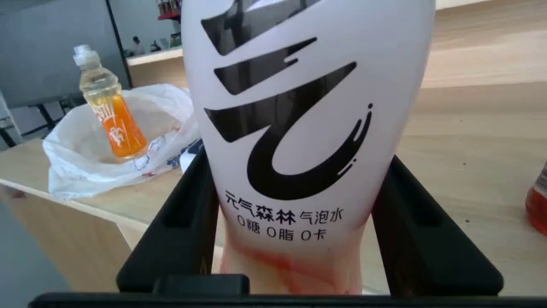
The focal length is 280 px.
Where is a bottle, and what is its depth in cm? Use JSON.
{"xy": [99, 85], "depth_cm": 51.7}
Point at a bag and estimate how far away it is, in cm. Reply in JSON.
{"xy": [86, 172], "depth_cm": 48.7}
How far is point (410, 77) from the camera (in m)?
0.069
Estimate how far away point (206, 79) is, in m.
0.071
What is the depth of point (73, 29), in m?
0.853
